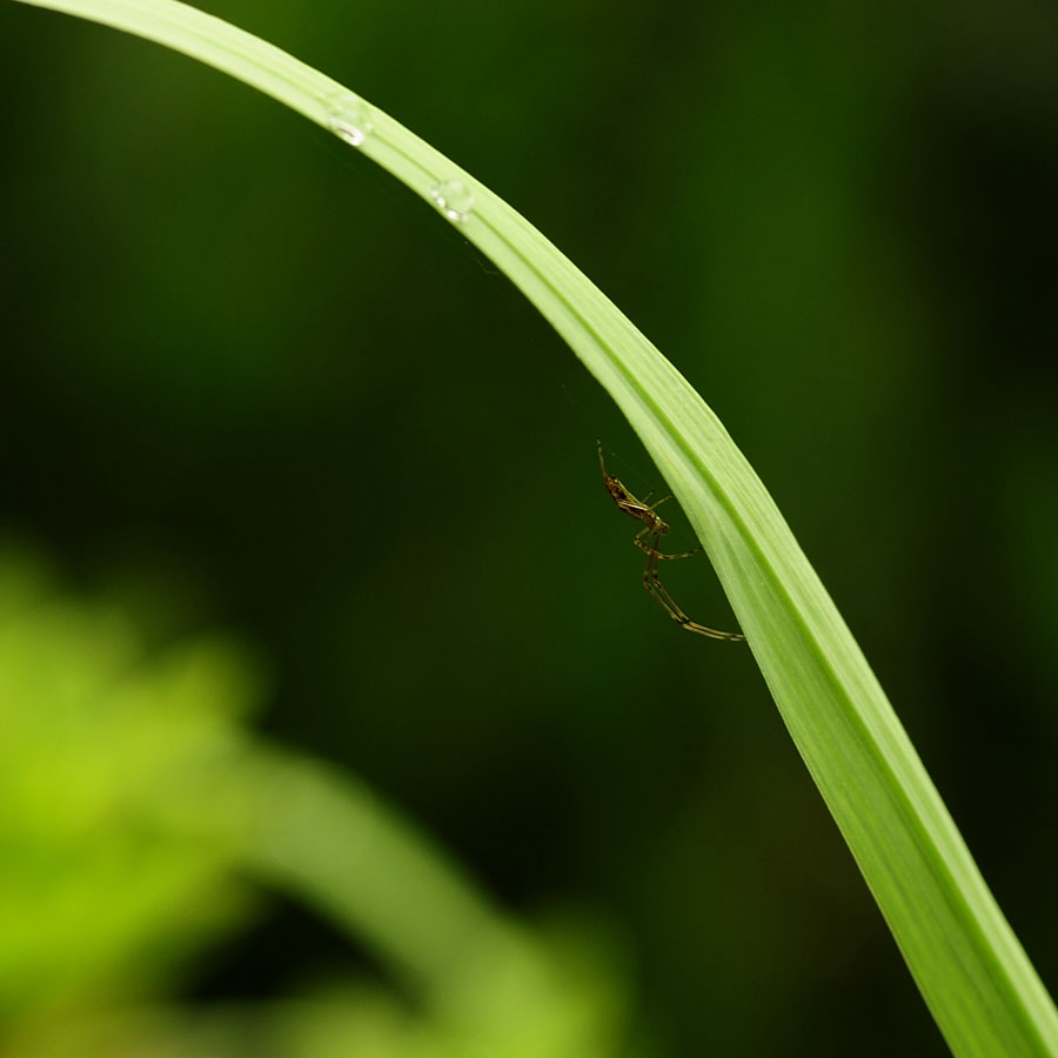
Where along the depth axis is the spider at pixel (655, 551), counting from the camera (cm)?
~12.6 cm.

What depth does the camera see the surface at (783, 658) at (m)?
~0.074 m.

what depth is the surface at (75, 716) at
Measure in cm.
~15.5 cm.

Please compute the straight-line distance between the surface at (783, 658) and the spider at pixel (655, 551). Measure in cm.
~5.2 cm.

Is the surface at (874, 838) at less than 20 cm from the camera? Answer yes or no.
Yes.

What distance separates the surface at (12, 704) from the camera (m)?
~0.152 m.

